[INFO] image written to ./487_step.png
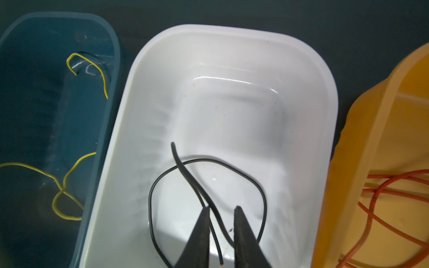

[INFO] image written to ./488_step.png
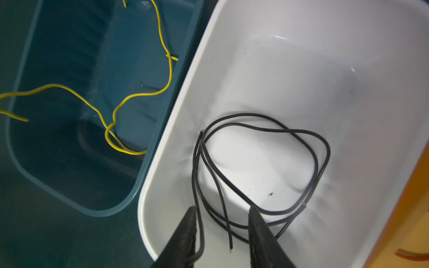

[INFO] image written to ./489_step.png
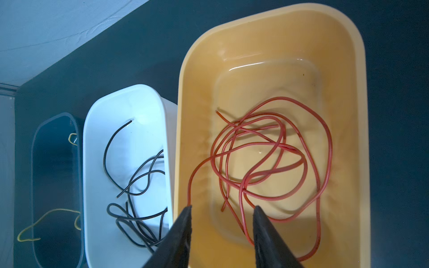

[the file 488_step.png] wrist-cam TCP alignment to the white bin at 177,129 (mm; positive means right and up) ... [-37, 29]
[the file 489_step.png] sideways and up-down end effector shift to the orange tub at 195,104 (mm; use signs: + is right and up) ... [-30, 31]
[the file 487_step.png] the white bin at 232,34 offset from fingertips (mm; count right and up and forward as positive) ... [9, 96, 75]
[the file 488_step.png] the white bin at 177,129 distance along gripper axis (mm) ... 54
